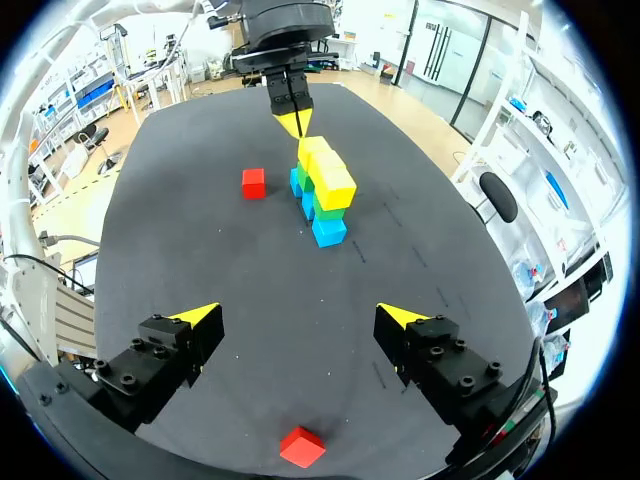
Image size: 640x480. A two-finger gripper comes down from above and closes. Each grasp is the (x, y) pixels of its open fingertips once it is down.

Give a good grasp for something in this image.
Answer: [[239, 208], [268, 170]]

